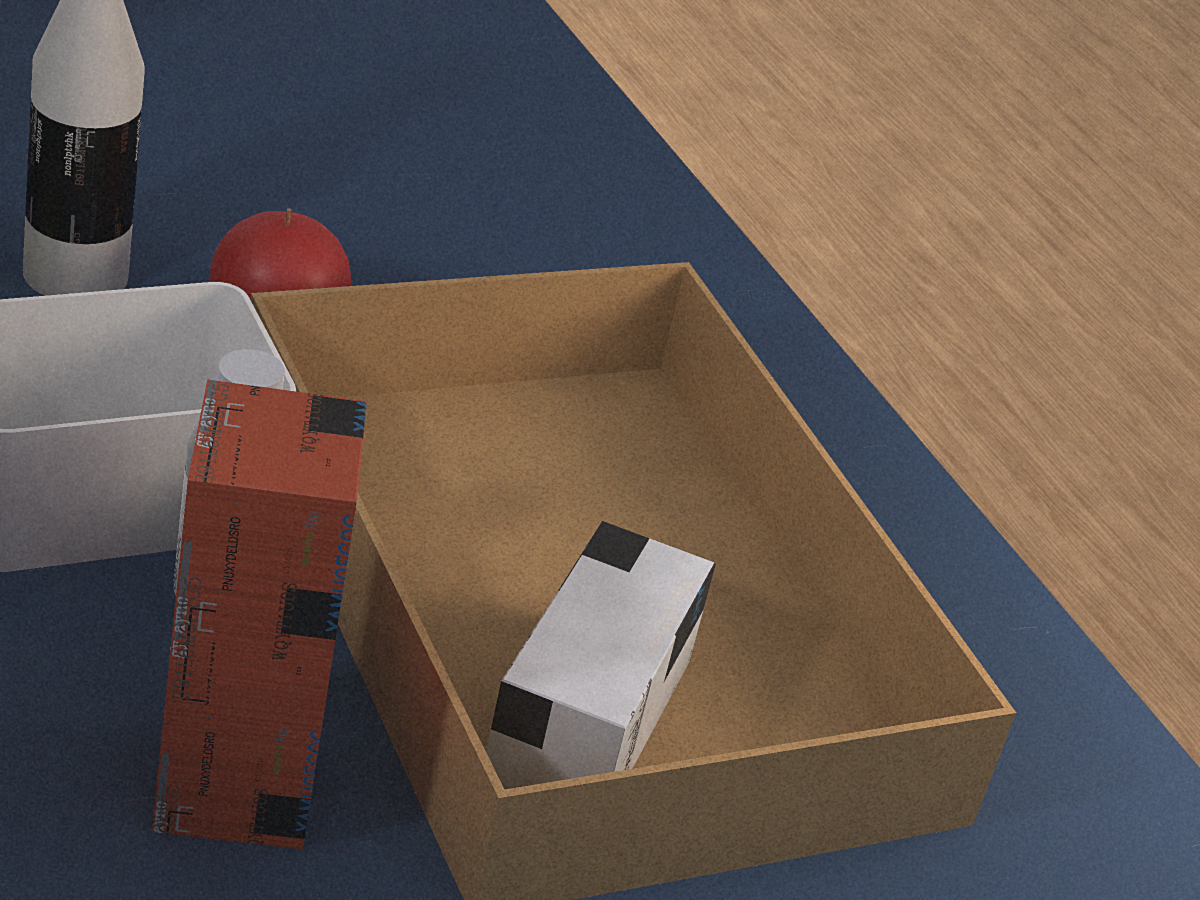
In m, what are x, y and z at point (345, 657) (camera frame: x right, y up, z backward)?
(-0.125, -0.102, -1.189)

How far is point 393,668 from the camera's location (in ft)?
3.725

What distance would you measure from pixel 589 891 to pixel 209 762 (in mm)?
180

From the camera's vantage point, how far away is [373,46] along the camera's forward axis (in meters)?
1.695

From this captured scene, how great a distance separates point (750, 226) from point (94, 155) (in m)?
1.568

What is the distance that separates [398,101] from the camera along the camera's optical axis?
1.639 m

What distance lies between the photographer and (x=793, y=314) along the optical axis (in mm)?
1514

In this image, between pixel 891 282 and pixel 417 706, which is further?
pixel 891 282

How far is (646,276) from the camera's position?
1.386 m

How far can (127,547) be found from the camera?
47.88 inches

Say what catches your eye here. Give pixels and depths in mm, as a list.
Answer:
- box [256, 611]: 999 mm

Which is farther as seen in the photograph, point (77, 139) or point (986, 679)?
point (77, 139)

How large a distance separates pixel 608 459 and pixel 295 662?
1.219 ft

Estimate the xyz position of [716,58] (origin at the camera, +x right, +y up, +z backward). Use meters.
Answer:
(0.151, 0.508, -3.155)

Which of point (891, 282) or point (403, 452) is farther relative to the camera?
point (891, 282)

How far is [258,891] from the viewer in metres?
1.059

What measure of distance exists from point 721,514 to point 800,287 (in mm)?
1434

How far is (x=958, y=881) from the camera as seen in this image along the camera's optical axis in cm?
114.2
